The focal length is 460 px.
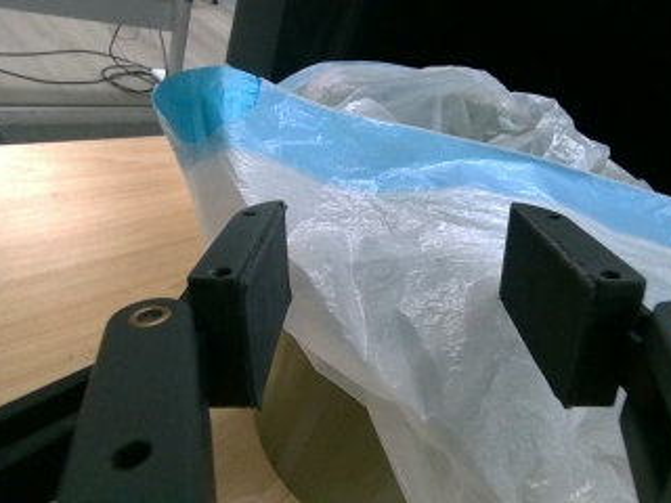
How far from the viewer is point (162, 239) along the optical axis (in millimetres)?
385

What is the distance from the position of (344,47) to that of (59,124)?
3.257 ft

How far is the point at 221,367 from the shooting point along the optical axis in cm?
8.0

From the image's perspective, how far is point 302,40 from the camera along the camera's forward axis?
5.717ft

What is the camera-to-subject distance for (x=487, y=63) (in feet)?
4.33

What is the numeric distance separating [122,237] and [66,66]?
1.92 metres

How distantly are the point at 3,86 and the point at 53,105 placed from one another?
167 millimetres

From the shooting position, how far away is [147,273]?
1.155 feet

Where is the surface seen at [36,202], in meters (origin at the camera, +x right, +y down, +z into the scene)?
(-0.234, -0.039, 0.372)

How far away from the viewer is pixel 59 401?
0.07m

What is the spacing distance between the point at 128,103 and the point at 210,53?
0.89 metres

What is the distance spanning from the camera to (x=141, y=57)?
2190 mm

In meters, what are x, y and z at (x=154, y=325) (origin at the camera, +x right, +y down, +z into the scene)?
(-0.028, 0.011, 0.072)

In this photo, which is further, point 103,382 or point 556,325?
point 556,325

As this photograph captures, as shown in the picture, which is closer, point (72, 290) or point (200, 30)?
point (72, 290)

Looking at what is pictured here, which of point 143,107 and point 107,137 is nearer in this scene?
point 107,137

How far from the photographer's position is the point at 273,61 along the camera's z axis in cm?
181.9

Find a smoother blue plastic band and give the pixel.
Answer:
[430, 156]
